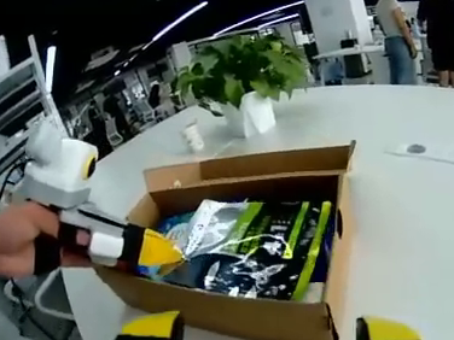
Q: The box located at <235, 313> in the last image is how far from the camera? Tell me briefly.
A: I'd estimate 17.8 cm.
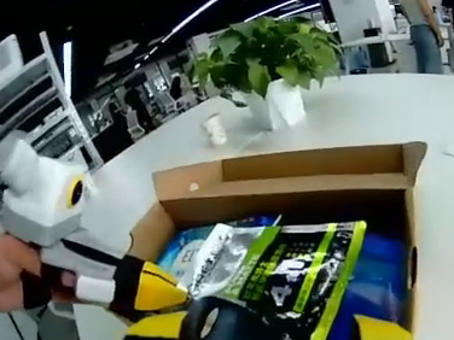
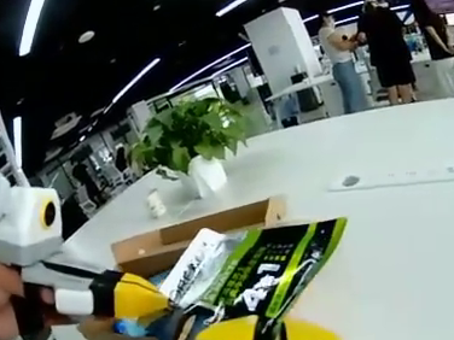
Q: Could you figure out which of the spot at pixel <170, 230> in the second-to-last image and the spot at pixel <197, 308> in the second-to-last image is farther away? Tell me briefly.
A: The spot at pixel <170, 230> in the second-to-last image lies farther out.
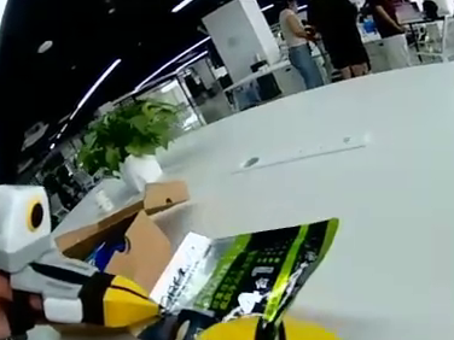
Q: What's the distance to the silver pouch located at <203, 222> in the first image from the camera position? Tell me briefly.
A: I'd say 28.7 cm.
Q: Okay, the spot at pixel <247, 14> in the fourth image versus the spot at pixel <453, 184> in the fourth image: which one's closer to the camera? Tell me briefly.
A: Should be the spot at pixel <453, 184> in the fourth image.
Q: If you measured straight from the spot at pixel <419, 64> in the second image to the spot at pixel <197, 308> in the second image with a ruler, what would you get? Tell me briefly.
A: Approximately 296.9 cm.
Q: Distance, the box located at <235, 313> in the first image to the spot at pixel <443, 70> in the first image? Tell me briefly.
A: About 283.4 cm apart.
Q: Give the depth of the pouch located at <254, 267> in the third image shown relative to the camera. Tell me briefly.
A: Estimated at 15.1 cm.
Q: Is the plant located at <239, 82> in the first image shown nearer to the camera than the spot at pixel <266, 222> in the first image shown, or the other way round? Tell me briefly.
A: The nearer one is the spot at pixel <266, 222> in the first image shown.
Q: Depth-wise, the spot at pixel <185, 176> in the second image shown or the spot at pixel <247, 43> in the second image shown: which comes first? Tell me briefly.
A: Looks like the spot at pixel <185, 176> in the second image shown.
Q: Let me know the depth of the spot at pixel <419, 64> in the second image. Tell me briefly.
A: It's about 195.6 cm away.
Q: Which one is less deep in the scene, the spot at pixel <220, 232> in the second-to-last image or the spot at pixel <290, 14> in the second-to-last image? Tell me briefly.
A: the spot at pixel <220, 232> in the second-to-last image
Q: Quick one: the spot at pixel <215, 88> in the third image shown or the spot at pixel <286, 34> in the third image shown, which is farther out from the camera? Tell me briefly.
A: The spot at pixel <215, 88> in the third image shown, I'd say.
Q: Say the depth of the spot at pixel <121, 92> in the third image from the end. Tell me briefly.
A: 534.9 cm.
